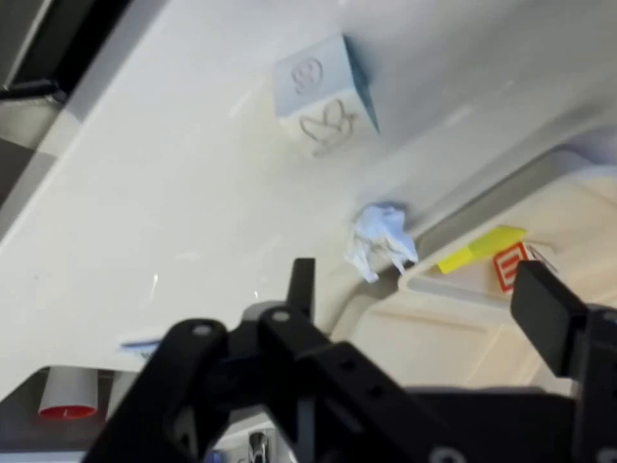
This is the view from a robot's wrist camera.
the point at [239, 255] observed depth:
0.31 m
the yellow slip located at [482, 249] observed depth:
0.30 m
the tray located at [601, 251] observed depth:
0.36 m
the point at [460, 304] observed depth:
0.35 m
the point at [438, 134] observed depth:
0.23 m
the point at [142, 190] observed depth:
0.24 m
